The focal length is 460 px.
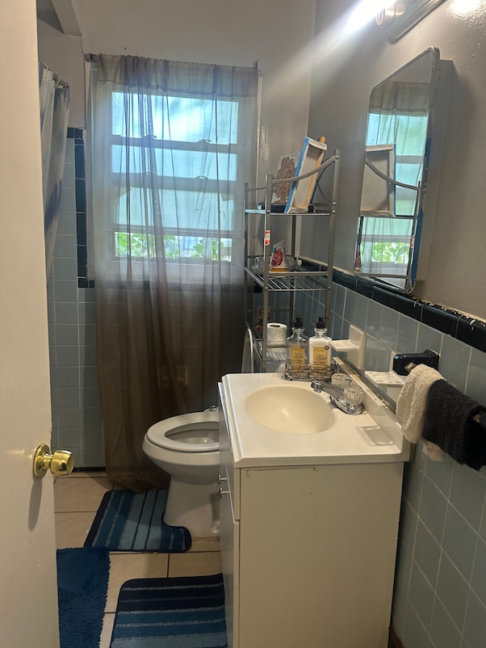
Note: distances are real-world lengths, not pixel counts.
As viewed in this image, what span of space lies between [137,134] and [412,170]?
1.44m

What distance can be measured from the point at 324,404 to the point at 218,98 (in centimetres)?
156

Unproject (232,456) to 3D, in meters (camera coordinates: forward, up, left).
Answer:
(1.19, -0.34, 0.03)

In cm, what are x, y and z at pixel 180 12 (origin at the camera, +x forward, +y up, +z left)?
(217, 148, 30)

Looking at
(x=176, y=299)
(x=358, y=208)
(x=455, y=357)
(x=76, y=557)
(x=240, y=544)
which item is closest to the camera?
(x=455, y=357)

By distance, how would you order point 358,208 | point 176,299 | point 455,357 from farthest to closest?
point 176,299
point 358,208
point 455,357

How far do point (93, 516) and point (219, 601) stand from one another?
792 mm

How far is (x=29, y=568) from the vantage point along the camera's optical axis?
2.58 ft

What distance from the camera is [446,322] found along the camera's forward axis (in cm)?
103

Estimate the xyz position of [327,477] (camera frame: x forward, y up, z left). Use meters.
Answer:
(1.19, -0.39, -0.22)

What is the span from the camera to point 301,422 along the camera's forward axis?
1551 millimetres

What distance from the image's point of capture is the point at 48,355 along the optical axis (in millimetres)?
859

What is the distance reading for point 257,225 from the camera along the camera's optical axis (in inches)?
94.3

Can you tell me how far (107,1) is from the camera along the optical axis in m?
2.13

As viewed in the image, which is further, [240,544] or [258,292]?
[258,292]

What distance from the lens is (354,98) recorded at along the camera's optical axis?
166cm

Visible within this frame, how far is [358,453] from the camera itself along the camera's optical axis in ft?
3.89

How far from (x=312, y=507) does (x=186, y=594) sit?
3.09 feet

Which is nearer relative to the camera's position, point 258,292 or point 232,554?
point 232,554

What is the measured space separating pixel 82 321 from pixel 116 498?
0.93m

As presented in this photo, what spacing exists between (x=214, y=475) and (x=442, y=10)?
178cm

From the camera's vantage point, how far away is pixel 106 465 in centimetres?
248

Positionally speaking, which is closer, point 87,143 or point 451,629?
point 451,629
